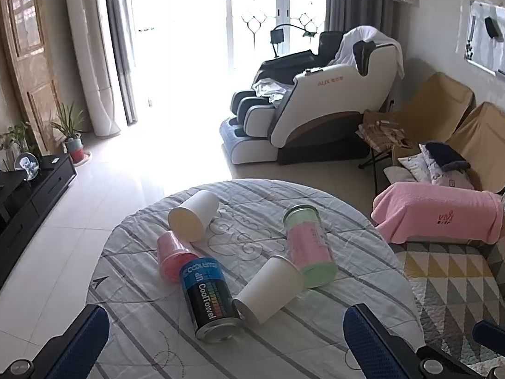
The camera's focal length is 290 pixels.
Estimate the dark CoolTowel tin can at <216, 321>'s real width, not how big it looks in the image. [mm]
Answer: About 59 mm across.
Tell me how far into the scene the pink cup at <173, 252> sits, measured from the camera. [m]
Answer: About 0.428 m from the camera.
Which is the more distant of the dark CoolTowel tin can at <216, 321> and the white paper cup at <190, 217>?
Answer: The white paper cup is deeper.
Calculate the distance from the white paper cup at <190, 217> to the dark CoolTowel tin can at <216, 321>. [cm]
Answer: They're about 20.3 cm apart.
